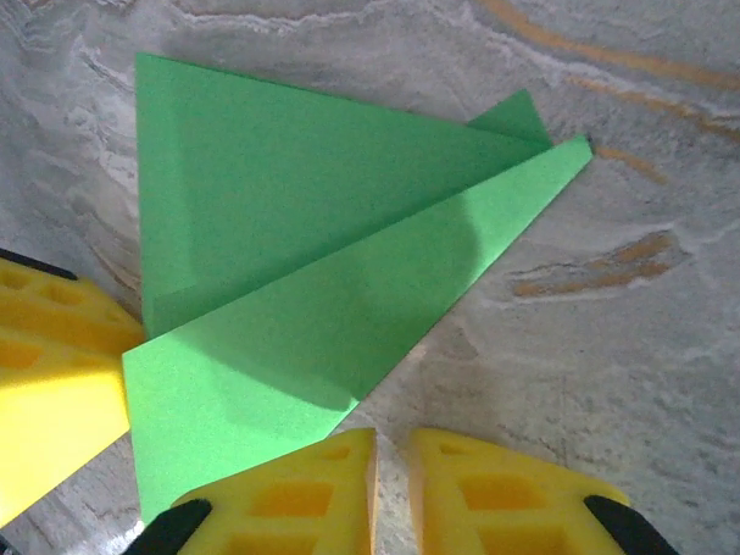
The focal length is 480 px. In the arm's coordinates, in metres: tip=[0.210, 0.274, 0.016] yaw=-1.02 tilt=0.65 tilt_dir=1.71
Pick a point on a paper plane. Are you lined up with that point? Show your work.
Paper plane: at (305, 218)
Going straight down, the gripper lands at: (401, 444)
Offset right in the picture ≈ -0.018 m
Offset up in the picture ≈ 0.044 m
Picture right, in the arm's axes = (cos(yaw), sin(yaw)) = (cos(-1.02), sin(-1.02)) = (0.523, -0.852)
Picture up, in the arm's axes = (-sin(yaw), cos(yaw)) = (0.852, 0.523)
Move = offset right × picture right + offset up × picture up = -0.018 × (0.523, -0.852) + 0.044 × (0.852, 0.523) = (0.028, 0.038) m
Target = tip + move = (0.210, 0.274) + (0.028, 0.038) = (0.238, 0.312) m
Length of the move = √(0.028² + 0.038²) = 0.047 m
Lined up (within 0.02 m)? 0.047 ≥ 0.02, so no
